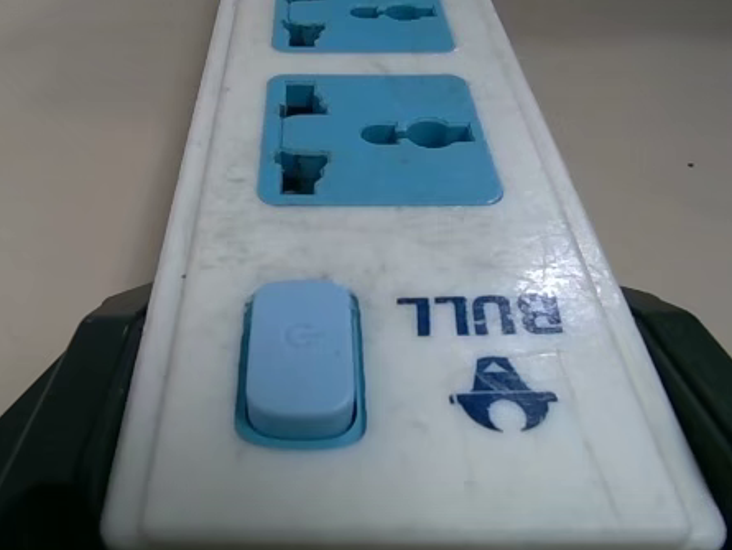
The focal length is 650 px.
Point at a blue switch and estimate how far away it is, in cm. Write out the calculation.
Location: (301, 361)
Opposite edges: (300, 280), (300, 447)
Size in the image = 447 - 280 = 167 px
Real size ~ 1.8 cm
Depth = focal length * real size / size in the image = 650 * 1.8 / 167 = 7.0 cm
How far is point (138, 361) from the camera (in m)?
0.068
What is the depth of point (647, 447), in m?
0.061
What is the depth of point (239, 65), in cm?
11.3
